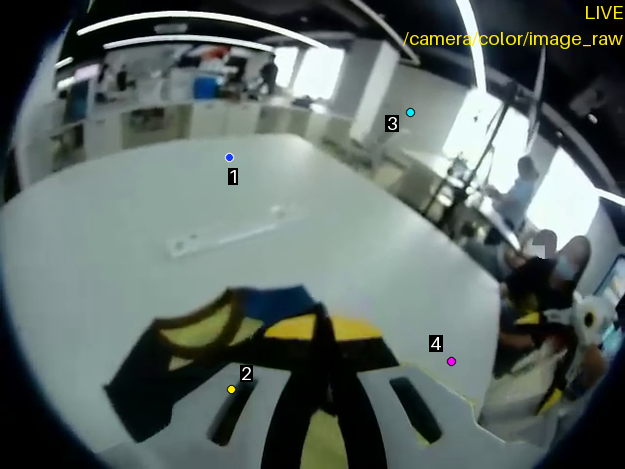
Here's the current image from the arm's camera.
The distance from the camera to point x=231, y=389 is 0.046 meters.
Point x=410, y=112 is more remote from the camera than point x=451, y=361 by 3.761 meters.
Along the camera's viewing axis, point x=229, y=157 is 0.611 meters out.
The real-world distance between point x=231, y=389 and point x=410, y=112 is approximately 5.344 meters.
